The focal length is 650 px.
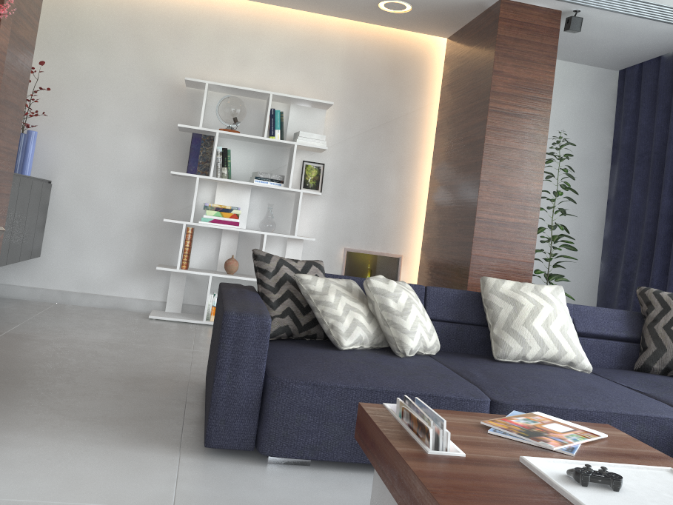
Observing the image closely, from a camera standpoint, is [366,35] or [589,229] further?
[589,229]

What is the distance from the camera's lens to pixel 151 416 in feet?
8.72

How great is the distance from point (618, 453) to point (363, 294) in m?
1.50

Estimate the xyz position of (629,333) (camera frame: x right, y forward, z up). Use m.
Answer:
(1.56, 3.56, -0.43)

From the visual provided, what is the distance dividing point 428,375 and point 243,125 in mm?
3178

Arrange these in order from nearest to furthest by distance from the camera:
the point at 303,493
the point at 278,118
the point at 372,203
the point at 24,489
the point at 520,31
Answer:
the point at 24,489
the point at 303,493
the point at 520,31
the point at 278,118
the point at 372,203

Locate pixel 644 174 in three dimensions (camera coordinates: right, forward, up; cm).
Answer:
(249, 527, 63)

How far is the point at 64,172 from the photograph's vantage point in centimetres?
497

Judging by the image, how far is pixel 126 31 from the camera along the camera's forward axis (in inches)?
196

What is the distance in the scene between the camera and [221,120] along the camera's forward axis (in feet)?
17.0

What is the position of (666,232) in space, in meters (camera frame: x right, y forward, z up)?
(2.48, 4.94, 0.16)

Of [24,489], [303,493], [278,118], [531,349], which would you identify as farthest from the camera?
[278,118]

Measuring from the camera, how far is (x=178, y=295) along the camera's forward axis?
16.9 ft

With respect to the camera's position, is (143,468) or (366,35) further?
(366,35)

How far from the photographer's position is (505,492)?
1394 mm

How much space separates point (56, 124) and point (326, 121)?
2114 millimetres

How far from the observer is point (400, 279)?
18.1ft

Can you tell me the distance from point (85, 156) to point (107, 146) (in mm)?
181

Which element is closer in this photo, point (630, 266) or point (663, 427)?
point (663, 427)

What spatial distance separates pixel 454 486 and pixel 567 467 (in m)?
0.37

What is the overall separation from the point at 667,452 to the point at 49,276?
4.24 meters

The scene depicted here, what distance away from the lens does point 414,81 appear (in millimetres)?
5455

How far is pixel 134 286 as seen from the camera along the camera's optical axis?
202 inches
